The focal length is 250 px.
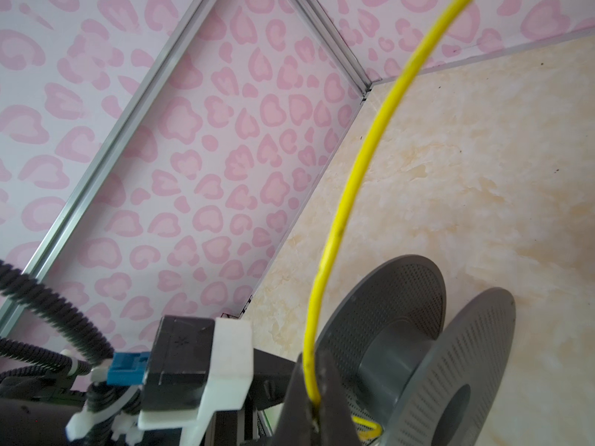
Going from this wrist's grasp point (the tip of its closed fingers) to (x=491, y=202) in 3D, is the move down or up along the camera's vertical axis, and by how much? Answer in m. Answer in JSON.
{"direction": "up", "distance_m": 0.076}

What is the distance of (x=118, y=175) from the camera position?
53.3 centimetres

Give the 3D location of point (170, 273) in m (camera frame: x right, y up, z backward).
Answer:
(-0.305, -0.116, -0.628)

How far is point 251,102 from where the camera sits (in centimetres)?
61.0

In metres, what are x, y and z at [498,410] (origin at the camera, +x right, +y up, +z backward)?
(0.196, -0.171, -0.229)

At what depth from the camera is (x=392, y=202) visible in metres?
0.44

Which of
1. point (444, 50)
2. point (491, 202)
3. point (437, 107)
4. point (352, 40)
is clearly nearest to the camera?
point (491, 202)

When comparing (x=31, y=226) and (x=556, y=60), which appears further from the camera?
(x=31, y=226)

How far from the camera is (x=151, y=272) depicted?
0.61 m

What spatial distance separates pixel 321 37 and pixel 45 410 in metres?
0.75

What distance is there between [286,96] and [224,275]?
0.47 m

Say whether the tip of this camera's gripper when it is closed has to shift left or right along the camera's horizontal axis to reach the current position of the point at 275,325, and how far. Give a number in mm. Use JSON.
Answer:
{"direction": "left", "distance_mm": 50}

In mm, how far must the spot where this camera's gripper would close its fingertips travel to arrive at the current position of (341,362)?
64

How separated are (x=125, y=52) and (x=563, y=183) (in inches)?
27.91

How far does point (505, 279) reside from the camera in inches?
10.60

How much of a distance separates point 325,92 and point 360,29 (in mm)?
158

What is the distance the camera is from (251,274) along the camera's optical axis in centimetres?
72.7

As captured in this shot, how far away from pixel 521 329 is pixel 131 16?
2.434 feet

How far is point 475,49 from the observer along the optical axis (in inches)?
17.78

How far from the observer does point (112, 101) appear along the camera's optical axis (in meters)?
0.50

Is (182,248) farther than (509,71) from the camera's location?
Yes

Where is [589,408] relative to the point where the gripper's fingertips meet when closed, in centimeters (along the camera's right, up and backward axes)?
(23.7, -9.3, -9.6)

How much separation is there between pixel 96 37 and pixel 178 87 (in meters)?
0.14

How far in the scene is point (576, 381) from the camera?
0.660 feet

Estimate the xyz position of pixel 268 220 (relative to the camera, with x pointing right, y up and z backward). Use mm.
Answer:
(-78, 7, -708)

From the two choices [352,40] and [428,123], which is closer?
[428,123]

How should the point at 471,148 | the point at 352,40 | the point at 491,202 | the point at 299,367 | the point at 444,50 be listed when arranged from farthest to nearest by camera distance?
the point at 352,40, the point at 444,50, the point at 471,148, the point at 491,202, the point at 299,367
